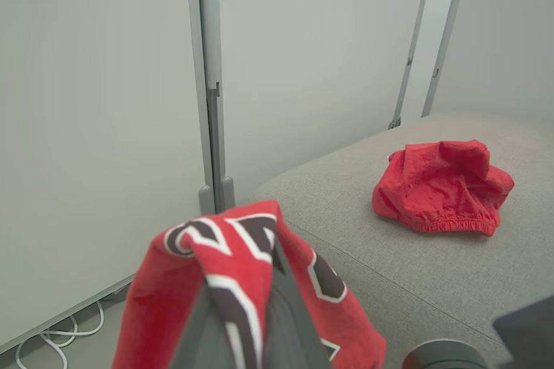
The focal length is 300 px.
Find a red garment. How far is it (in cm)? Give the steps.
Position in the image: (441, 191)
Opposite edges: (379, 181), (511, 189)
Span in the image = √((511 - 379)² + (189 - 181)²) = 132 px
Actual span ≈ 18.3 cm
Depth = focal length · actual span / span in the image = 300 · 18.3 / 132 = 41.6 cm
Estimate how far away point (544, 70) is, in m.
1.008
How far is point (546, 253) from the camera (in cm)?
40.2
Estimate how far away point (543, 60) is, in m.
1.003
